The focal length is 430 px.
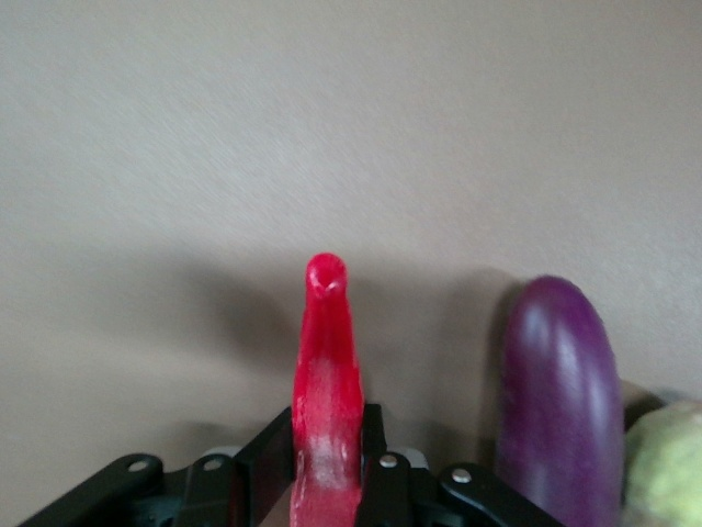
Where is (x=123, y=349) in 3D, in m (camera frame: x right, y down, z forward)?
(-0.081, 0.028, 0.148)

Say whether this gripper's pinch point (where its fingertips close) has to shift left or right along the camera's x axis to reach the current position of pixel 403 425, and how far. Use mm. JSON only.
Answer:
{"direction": "right", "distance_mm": 29}

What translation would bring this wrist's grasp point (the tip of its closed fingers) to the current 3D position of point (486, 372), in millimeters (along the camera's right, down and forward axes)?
(62, -22, 1)

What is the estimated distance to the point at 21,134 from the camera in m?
0.138

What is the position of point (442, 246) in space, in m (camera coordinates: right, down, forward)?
(0.033, -0.008, 0.159)

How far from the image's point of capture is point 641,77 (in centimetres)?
16.4

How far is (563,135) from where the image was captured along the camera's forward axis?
0.162 meters

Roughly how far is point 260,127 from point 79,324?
0.092 meters

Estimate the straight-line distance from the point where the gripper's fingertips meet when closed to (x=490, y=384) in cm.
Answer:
6.6

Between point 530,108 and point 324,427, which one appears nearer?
point 324,427

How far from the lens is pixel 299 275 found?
0.154 metres

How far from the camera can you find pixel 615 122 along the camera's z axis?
0.164 metres

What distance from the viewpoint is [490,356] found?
0.165m

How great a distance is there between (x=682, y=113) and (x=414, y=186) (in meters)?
0.113

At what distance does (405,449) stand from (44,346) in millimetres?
129

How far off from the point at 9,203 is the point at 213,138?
2.75 inches

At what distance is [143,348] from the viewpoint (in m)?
0.149

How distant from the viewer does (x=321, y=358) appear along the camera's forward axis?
12.8 centimetres

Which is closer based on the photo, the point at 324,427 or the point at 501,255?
the point at 324,427

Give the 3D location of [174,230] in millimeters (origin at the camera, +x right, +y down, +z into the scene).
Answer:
(-62, -13, 147)

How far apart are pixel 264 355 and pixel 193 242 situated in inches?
1.87

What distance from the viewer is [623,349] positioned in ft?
0.565

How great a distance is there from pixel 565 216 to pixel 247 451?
141mm
